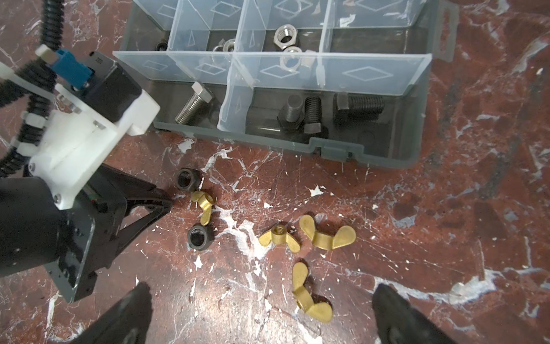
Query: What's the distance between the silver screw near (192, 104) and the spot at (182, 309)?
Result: 20.7 cm
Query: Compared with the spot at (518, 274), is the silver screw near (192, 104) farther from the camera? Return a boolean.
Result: True
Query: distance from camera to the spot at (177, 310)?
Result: 23.5 cm
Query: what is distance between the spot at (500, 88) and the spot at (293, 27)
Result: 18.4 cm
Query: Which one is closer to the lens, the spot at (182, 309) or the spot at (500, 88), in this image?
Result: The spot at (500, 88)
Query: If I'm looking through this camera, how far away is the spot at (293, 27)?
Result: 22.8 cm
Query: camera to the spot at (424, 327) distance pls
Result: 7.3 cm
